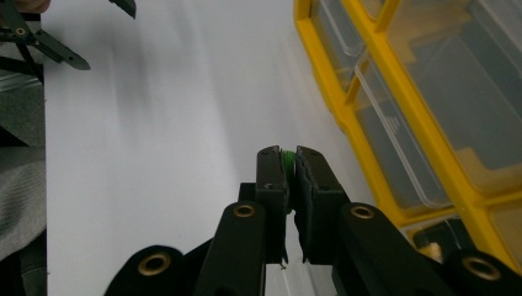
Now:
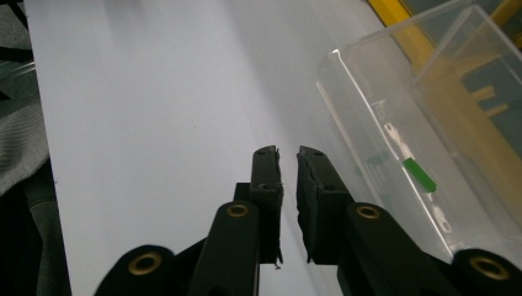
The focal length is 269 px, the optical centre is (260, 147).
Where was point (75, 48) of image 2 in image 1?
[84, 134]
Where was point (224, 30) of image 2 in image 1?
[220, 138]
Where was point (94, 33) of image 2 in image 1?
[102, 121]
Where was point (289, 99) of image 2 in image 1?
hidden
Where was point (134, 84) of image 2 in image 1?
[133, 180]
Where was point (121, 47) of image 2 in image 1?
[125, 140]
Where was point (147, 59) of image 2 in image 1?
[147, 157]
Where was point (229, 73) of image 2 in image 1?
[219, 183]
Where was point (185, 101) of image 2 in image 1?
[176, 206]
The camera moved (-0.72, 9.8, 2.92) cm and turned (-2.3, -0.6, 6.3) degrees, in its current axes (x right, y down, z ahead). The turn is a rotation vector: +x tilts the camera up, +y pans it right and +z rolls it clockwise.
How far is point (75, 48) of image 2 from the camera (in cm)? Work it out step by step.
In image 1: (84, 134)
Lens distortion: small
Without the rotation = (84, 134) rotated by (2.3, 0.6, -6.3) degrees = (87, 142)
Disparity in y = 142 - 48 = 94 px
Pixels from centre = 142 - 147 = -5 px
Depth = (focal length * move down - pixels from centre * move ahead) / disparity = (269 * 9.8 - (-5) * 2.92) / 94 = (2636.2 - (-14.6)) / 94 = 2650.8 / 94 = 28.2 cm
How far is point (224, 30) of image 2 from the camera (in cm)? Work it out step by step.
In image 1: (220, 138)
Lens distortion: small
Without the rotation = (220, 138) rotated by (2.3, 0.6, -6.3) degrees = (221, 132)
Disparity in y = 132 - 30 = 102 px
Pixels from centre = 132 - 147 = -15 px
Depth = (focal length * move down - pixels from centre * move ahead) / disparity = (269 * 9.8 - (-15) * 2.92) / 102 = (2636.2 - (-43.8)) / 102 = 2680 / 102 = 26.3 cm
